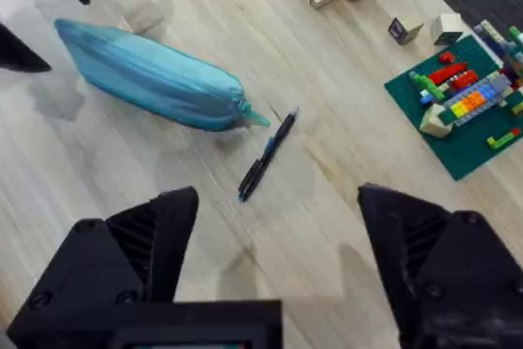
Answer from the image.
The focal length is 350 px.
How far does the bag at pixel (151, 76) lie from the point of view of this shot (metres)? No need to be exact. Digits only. 0.39
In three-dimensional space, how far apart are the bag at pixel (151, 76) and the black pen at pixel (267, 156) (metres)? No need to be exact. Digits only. 0.16
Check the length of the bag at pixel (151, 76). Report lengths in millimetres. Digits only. 272
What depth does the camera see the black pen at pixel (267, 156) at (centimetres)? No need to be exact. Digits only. 45
